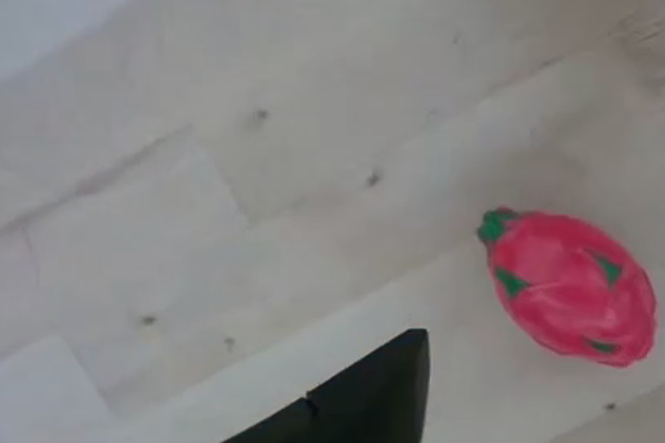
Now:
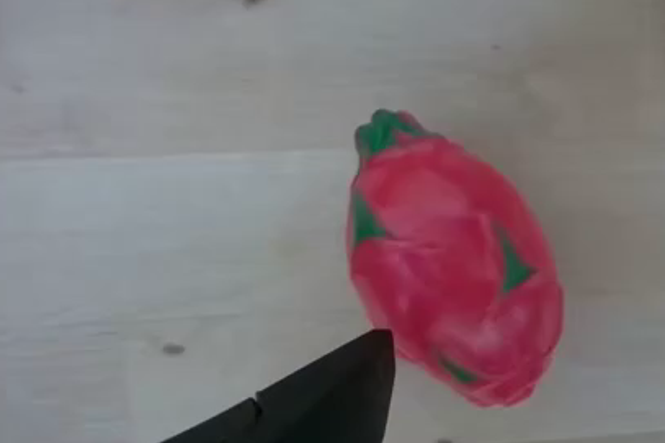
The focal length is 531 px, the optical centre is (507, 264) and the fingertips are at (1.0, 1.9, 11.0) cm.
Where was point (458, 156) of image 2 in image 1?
[545, 219]
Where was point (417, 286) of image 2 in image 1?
[560, 307]
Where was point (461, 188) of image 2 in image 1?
[557, 238]
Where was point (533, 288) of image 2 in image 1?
[627, 278]
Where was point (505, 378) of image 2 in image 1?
[632, 338]
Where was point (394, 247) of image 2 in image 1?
[536, 289]
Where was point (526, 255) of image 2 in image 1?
[611, 259]
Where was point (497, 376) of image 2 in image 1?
[626, 339]
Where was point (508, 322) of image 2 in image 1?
[620, 305]
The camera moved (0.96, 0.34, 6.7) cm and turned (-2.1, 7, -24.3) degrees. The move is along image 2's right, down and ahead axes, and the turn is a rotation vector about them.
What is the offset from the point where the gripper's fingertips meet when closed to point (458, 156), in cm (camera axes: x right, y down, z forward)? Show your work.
Match in image 1: (545, 219)
Lens distortion: small
Without the rotation = (545, 219) rotated by (2.1, -7, 24.3) degrees = (501, 206)
Shift in y = 206 - 156 = 50 px
Pixels from centre = 206 - 264 = -58 px
Depth = (focal length * move down - pixels from centre * move ahead) / shift = (531 * 0.34 - (-58) * 6.7) / 50 = (180.54 - (-388.6)) / 50 = 569.14 / 50 = 11.4 cm
Right of the camera = (x - centre x) * depth / focal length = (458 - 507) * 11.4 / 531 = -1.1 cm
Down from the camera = (y - centre y) * depth / focal length = (156 - 264) * 11.4 / 531 = -2.3 cm
Offset = (right, down, depth) - fingertips = (-1.1, -2.3, 11.4) - (1.0, 1.9, 11.0) = (-2.1, -4.2, 0.4) cm
Between the fingers? no
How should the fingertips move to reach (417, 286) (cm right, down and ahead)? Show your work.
Match in image 1: (560, 307)
Lens distortion: small
Without the rotation = (560, 307) rotated by (2.1, -7, 24.3) degrees = (479, 292)
Shift in x = 479 - 417 = 62 px
Pixels from centre = 479 - 507 = -28 px
Depth = (focal length * move right - pixels from centre * move ahead) / shift = (531 * 0.96 - (-28) * 6.7) / 62 = (509.76 - (-187.6)) / 62 = 697.36 / 62 = 11.2 cm
Right of the camera = (x - centre x) * depth / focal length = (417 - 507) * 11.2 / 531 = -1.9 cm
Down from the camera = (y - centre y) * depth / focal length = (286 - 264) * 11.2 / 531 = 0.5 cm
Offset = (right, down, depth) - fingertips = (-1.9, 0.5, 11.2) - (1.0, 1.9, 11.0) = (-2.9, -1.4, 0.2) cm
Between the fingers? maybe
